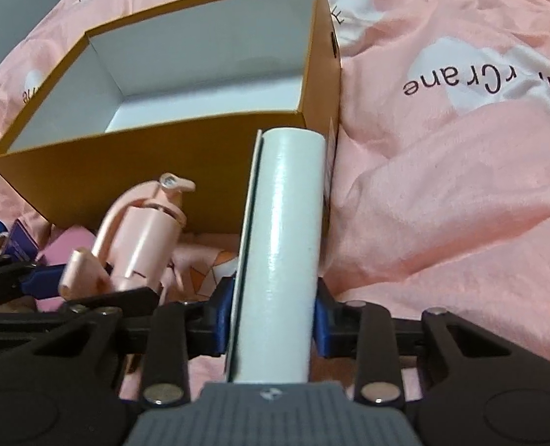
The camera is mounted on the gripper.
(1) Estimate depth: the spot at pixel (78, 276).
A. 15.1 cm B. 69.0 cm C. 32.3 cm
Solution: A
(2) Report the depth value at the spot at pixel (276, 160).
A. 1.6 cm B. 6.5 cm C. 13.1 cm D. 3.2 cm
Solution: C
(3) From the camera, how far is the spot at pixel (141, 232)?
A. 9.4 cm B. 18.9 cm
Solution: B
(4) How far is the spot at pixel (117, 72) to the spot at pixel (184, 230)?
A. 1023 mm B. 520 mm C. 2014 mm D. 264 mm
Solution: D
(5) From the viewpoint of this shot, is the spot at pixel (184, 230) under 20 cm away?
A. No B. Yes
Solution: A
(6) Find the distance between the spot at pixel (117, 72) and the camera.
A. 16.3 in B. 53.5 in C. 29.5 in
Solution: A
